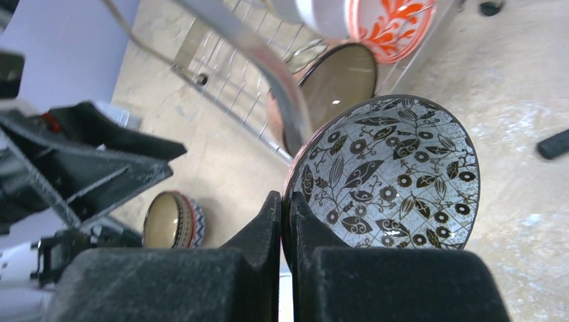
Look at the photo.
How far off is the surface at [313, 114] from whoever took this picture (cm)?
28.6 cm.
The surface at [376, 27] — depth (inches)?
13.2 in.
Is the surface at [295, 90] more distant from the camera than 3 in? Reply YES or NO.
YES.
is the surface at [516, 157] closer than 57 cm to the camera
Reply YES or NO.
YES.
